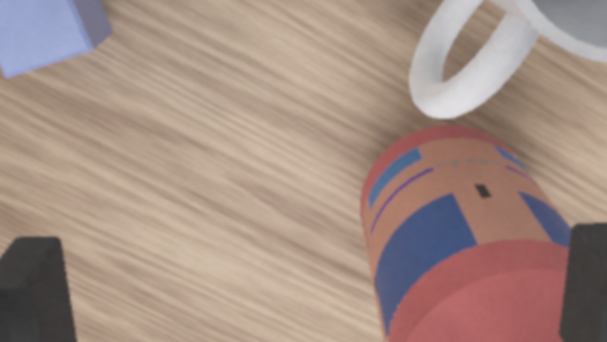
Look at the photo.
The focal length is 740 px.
The z-distance from the camera to the block near x=39, y=13 is 0.24 m.
The Euclidean distance from the bottle near x=470, y=277 to the block near x=39, y=13 measures 0.16 m.
Weighing point x=37, y=200 against point x=479, y=284 for camera distance, the nearer is point x=479, y=284.
The range from the camera to the bottle near x=470, y=277 is 0.19 m.
